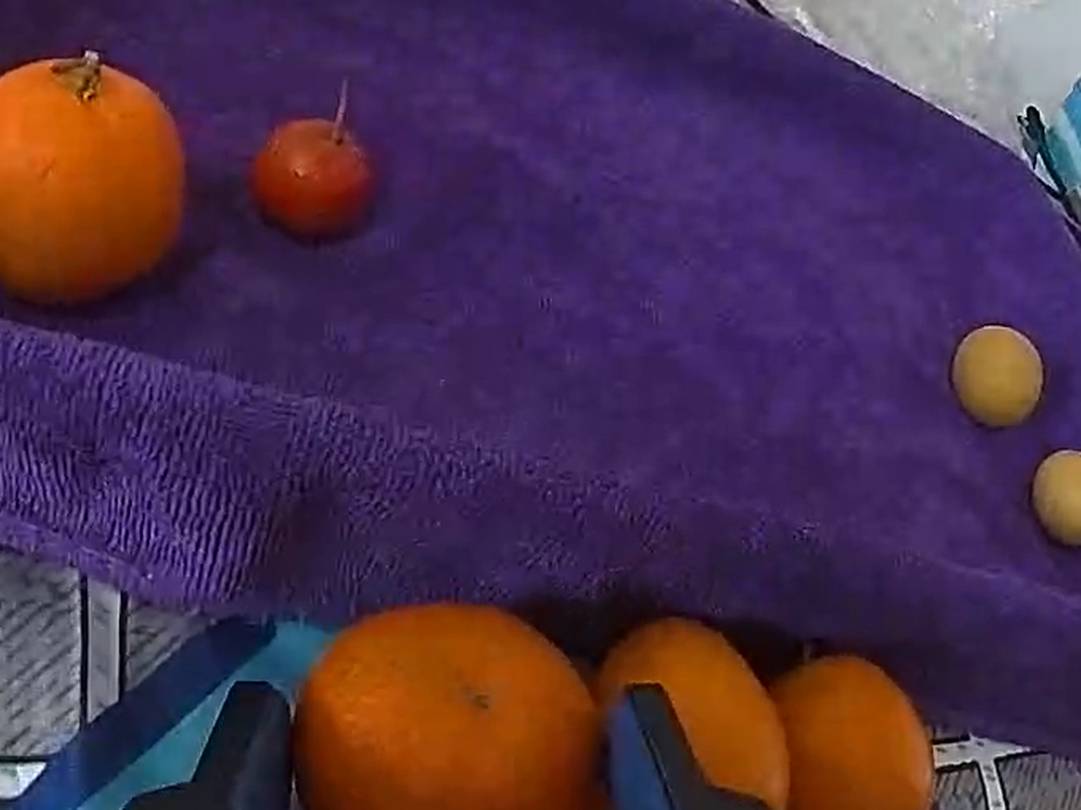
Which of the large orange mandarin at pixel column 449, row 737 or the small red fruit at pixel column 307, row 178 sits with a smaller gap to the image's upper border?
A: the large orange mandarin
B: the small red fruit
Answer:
B
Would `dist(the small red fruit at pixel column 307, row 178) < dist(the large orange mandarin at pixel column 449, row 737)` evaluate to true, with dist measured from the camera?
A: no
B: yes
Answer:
A
